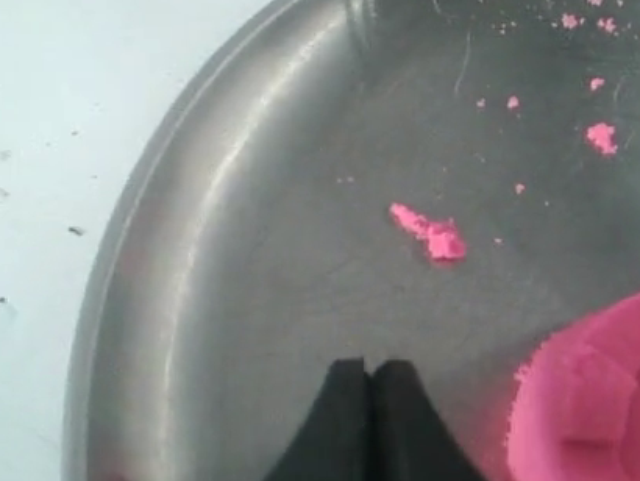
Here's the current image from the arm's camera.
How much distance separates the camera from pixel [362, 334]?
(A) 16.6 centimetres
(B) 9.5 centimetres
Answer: (A) 16.6 centimetres
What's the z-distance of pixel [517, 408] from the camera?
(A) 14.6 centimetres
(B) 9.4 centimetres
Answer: (A) 14.6 centimetres
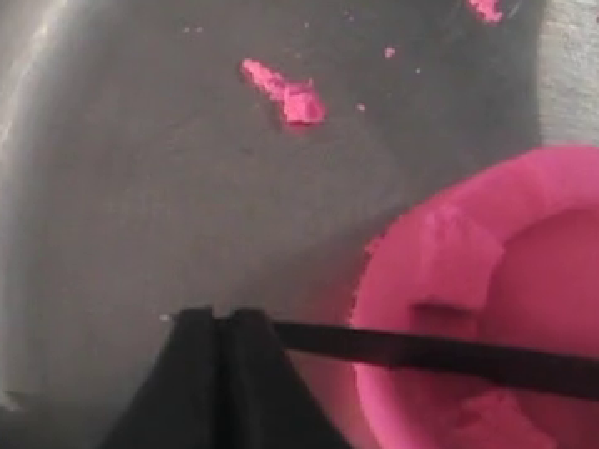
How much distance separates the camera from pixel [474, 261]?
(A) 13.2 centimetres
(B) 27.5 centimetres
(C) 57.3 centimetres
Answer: (A) 13.2 centimetres
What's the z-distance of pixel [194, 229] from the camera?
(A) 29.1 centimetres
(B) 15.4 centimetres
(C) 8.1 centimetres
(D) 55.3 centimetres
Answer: (B) 15.4 centimetres
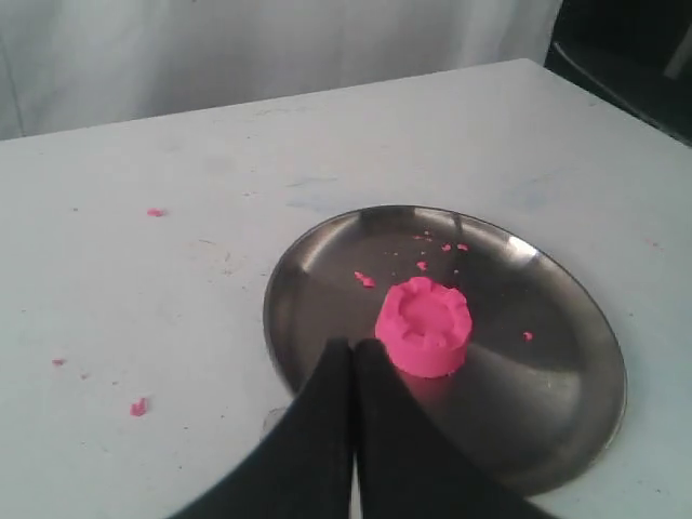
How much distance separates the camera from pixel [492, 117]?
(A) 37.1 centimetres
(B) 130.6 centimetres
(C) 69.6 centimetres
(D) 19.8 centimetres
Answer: (C) 69.6 centimetres
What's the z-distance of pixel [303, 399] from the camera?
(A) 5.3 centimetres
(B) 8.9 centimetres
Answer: (B) 8.9 centimetres
